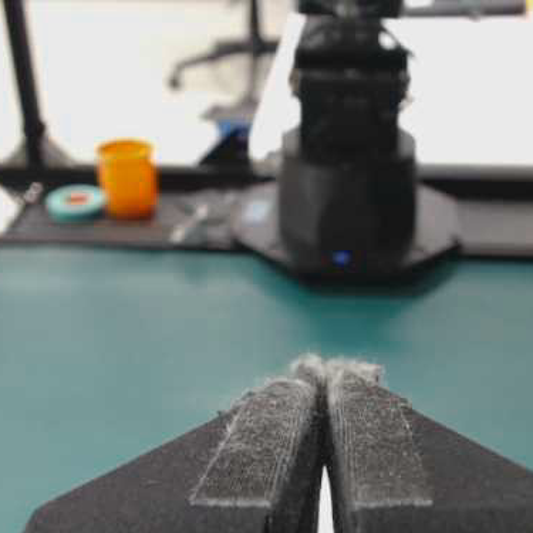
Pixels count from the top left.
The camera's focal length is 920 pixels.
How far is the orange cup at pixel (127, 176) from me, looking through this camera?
About 88.3 centimetres from the camera.
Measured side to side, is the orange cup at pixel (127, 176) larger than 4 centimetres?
Yes.
